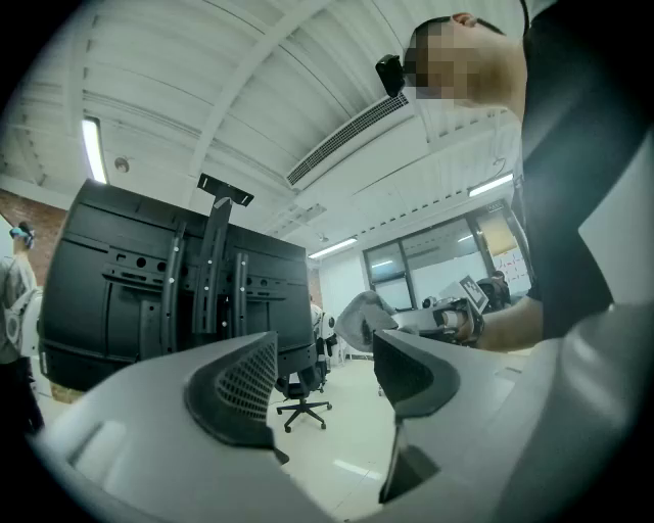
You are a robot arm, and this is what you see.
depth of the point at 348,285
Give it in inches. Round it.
155 inches
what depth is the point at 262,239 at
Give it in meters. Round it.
0.79 meters
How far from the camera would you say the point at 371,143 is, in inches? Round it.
48 inches
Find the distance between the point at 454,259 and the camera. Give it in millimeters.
2769 millimeters
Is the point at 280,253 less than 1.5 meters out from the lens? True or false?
true
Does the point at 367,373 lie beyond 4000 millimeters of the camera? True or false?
false
